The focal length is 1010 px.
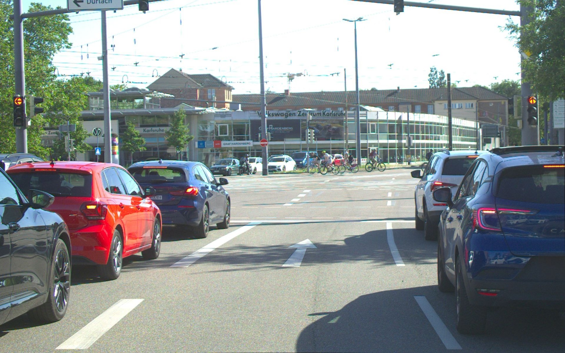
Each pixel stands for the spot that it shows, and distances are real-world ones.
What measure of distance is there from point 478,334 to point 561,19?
43.1 ft

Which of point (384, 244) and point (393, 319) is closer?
point (393, 319)

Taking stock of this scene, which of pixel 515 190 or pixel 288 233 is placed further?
pixel 288 233

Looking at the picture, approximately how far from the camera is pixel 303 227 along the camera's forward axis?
22.0 m

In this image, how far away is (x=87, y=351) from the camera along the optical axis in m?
7.90

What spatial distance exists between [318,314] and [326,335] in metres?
1.24

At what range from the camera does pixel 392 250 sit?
53.7ft

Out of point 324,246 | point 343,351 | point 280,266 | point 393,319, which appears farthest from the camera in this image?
point 324,246

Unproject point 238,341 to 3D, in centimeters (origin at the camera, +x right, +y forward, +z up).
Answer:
(-35, 836, -139)

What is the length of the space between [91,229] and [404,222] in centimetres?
1291

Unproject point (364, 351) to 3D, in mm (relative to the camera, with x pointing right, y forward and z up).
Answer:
(665, 7961, -1403)

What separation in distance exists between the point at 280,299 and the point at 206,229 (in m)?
7.96

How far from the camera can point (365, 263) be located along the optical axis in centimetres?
1451

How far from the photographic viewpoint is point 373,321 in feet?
30.7

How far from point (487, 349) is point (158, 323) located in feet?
9.95

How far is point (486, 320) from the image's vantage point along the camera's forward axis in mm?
8139

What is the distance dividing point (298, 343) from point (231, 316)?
1479mm

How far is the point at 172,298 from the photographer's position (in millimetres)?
10825

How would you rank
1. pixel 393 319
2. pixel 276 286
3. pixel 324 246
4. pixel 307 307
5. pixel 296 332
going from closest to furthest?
pixel 296 332 → pixel 393 319 → pixel 307 307 → pixel 276 286 → pixel 324 246

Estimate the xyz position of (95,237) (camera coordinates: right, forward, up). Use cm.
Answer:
(-217, 1177, -75)

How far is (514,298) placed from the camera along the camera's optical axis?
25.9 ft

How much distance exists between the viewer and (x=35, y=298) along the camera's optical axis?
8325mm

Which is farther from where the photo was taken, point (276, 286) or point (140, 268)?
point (140, 268)
